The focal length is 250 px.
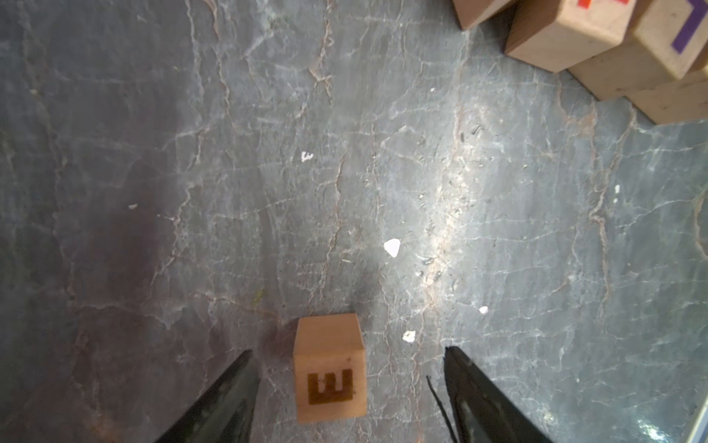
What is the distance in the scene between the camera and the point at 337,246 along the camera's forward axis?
0.405 feet

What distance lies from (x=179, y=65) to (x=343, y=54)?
70 millimetres

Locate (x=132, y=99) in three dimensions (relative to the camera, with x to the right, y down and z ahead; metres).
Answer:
(-0.092, -0.047, 0.104)

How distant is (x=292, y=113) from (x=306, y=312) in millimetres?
91

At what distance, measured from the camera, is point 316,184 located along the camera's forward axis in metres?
0.118

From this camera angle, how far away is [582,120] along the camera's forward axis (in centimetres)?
12.8

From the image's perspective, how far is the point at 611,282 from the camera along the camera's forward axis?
0.145 m

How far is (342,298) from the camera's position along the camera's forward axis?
5.03 inches

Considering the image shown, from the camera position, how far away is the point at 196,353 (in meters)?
0.124

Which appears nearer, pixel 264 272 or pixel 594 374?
pixel 264 272

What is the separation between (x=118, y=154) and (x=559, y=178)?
212 mm

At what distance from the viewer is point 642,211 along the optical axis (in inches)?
5.50

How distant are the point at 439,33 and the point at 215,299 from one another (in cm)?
15.8

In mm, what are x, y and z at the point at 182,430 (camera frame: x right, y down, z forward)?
(-41, 48, 61)

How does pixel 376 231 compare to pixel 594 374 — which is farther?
pixel 594 374

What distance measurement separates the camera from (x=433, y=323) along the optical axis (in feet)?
0.445

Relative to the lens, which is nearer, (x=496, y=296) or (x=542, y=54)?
(x=542, y=54)

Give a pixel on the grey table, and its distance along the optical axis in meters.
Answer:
(269,191), 0.116 meters
